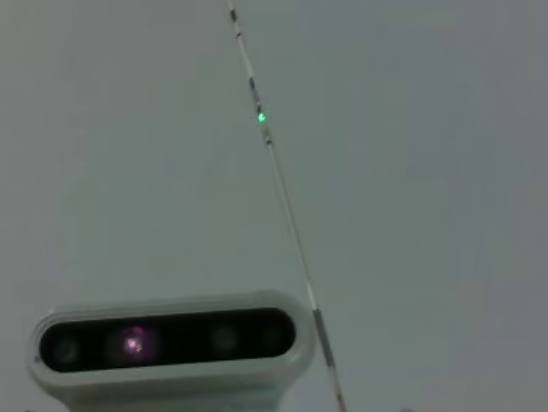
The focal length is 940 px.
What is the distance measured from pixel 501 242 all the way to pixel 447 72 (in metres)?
0.133

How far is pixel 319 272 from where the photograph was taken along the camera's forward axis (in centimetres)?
70.4

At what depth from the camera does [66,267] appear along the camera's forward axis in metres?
0.696

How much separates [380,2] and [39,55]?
0.244 m

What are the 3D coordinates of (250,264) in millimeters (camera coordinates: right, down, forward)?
(-17, 44, 701)

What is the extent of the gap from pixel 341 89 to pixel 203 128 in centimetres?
10.3

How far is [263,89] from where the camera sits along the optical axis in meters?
0.686

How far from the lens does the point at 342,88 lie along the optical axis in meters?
0.688

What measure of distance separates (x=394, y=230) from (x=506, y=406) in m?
0.164

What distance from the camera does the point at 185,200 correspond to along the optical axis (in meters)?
0.694

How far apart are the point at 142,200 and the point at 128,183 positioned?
0.016m

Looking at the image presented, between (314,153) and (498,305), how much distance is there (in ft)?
0.594

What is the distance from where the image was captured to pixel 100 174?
0.690 meters

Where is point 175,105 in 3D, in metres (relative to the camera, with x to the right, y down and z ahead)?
(-0.071, -0.073, 0.685)

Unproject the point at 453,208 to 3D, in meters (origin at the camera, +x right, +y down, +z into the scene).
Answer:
(0.133, 0.002, 0.704)

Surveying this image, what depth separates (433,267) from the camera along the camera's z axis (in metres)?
0.709

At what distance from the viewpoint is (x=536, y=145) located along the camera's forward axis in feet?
2.297

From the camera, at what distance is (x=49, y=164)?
688 millimetres
